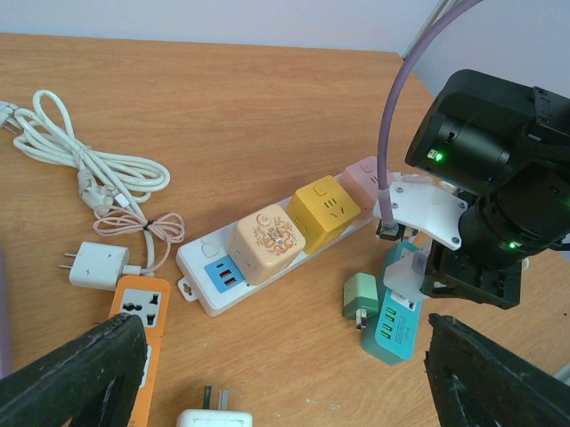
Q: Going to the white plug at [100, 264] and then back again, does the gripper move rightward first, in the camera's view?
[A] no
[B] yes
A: [A] no
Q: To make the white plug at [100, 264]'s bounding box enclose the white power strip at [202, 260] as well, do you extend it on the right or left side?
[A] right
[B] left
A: [A] right
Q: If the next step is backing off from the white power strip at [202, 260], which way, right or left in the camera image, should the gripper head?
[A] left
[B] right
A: [B] right
